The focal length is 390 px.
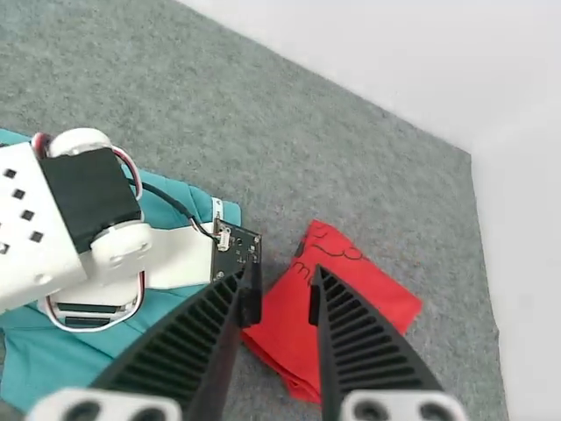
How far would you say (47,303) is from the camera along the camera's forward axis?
0.192 m

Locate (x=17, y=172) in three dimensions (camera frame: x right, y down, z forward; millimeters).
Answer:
(-98, -14, 143)

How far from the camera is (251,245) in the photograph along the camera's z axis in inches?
9.66

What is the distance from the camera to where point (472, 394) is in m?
0.467

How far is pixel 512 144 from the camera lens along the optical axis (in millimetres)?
609

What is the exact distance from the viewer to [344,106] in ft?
1.865

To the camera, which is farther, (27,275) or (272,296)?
(272,296)

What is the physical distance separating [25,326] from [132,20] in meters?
0.337

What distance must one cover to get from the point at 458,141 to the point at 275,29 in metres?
0.355

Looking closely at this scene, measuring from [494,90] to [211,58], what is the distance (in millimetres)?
400

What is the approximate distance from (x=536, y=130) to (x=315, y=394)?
0.493 meters

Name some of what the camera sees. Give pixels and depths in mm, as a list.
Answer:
- red shirt (375, 290): 422 mm

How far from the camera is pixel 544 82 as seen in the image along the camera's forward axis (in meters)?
0.544

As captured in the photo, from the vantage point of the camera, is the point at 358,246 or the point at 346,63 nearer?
the point at 358,246

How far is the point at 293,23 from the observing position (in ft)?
1.679

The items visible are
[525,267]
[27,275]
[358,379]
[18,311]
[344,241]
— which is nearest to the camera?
[358,379]

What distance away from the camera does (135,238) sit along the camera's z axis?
6.12 inches

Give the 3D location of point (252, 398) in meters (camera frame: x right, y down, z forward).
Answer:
(-0.031, 0.163, 0.345)
